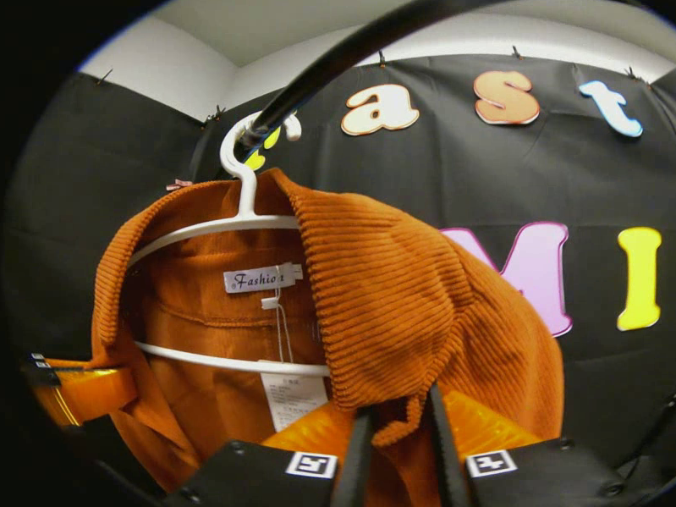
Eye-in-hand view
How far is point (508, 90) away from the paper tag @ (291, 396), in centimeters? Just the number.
95.2
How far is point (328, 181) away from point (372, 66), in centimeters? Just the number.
58.4
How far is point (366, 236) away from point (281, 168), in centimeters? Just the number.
78.0
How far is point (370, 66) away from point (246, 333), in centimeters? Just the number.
106.7
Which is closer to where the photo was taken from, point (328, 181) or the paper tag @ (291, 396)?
paper tag @ (291, 396)
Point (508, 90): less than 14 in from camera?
no
